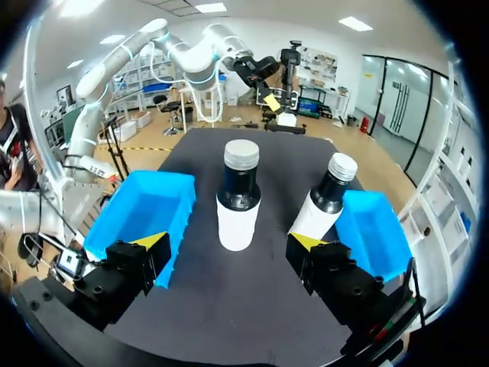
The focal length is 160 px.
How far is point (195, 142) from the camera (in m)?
0.604
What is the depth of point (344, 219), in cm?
28.9
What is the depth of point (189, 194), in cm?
31.6
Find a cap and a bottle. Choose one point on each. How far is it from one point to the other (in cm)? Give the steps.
Cap: pixel (241, 153), depth ≈ 16.9 cm
Bottle: pixel (322, 209), depth ≈ 20.2 cm
Gap in the image plane ≈ 13.5 cm
Depth gap = 20.2 − 16.9 = 3.3 cm
Total distance = √(gap in the image plane² + depth gap²) = √(13.5² + 3.3²) = 13.9 cm
